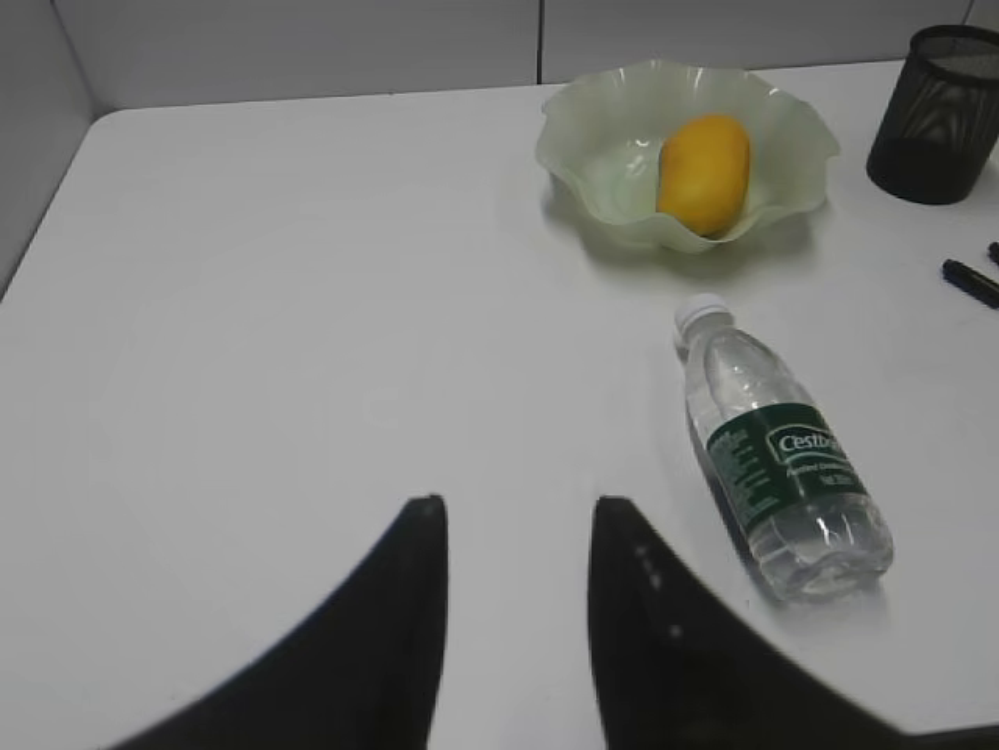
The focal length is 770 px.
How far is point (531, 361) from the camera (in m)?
0.469
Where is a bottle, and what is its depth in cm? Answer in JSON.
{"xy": [814, 527], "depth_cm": 34.0}
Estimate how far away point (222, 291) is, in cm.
51.5
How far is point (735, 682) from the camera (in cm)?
7.1
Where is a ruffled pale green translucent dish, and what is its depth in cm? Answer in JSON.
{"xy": [609, 124], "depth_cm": 61.0}
